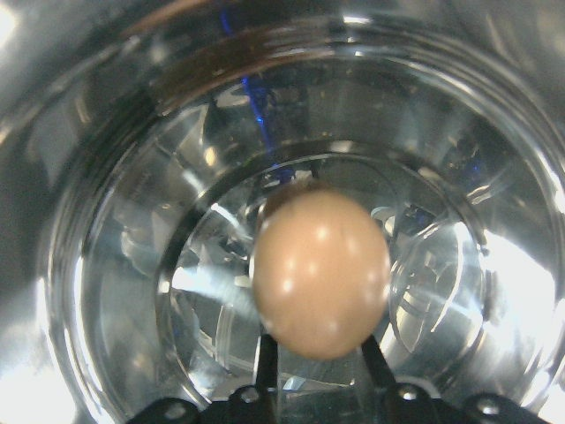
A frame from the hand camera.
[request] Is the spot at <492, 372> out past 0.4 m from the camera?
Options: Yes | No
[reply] No
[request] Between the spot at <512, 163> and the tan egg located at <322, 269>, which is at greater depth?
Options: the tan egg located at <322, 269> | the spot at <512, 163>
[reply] the spot at <512, 163>
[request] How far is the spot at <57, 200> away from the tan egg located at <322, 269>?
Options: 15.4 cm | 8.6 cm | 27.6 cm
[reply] 15.4 cm
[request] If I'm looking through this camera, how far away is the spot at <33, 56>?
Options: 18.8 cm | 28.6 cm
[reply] 18.8 cm
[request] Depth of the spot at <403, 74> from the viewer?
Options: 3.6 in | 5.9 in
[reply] 5.9 in
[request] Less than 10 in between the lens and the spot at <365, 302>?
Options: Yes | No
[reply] Yes
